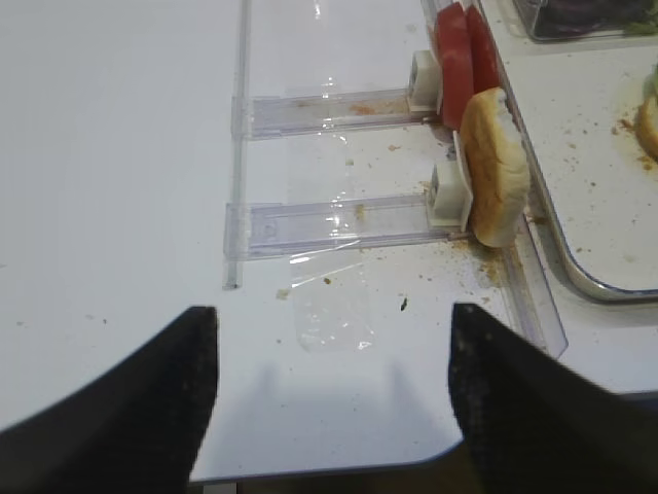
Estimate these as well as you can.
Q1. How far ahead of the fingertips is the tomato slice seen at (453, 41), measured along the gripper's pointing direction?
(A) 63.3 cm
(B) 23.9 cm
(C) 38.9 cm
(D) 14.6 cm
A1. B

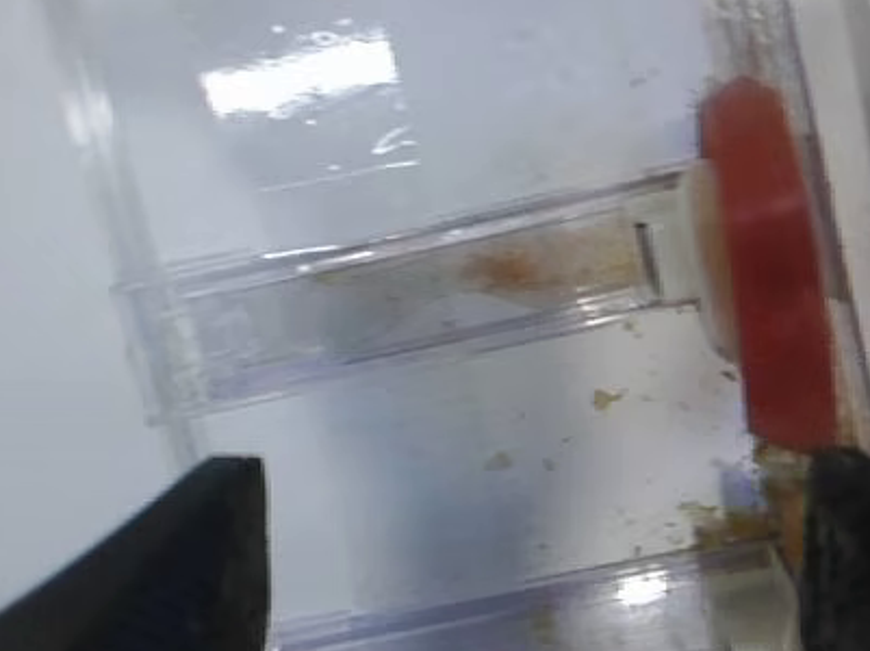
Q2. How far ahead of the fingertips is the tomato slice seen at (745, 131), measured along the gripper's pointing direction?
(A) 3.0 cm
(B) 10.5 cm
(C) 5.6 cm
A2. B

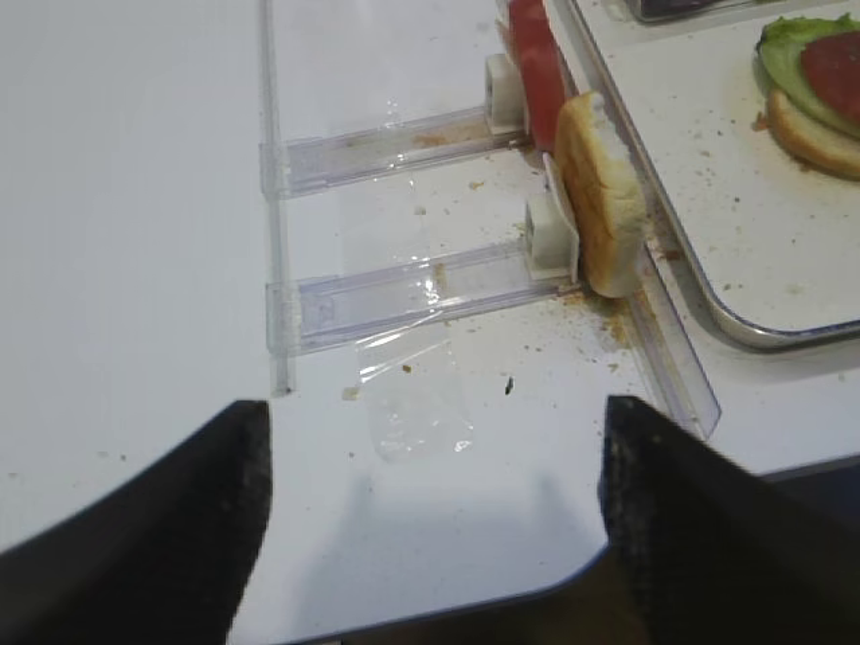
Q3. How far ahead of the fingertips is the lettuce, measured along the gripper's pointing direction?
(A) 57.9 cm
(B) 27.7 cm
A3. B

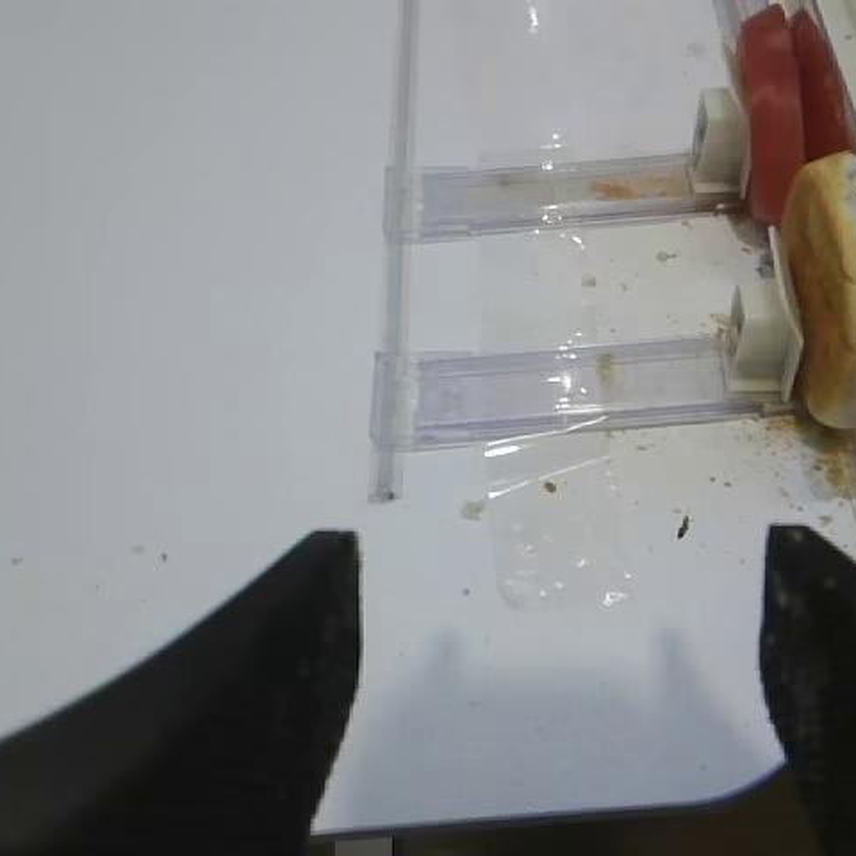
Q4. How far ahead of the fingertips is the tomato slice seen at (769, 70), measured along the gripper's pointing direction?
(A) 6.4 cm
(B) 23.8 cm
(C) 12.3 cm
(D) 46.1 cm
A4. B

